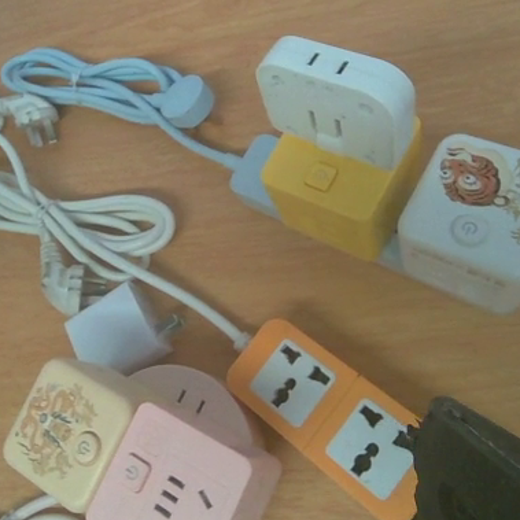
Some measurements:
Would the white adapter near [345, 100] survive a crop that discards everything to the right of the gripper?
no

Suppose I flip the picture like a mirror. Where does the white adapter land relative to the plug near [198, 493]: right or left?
left

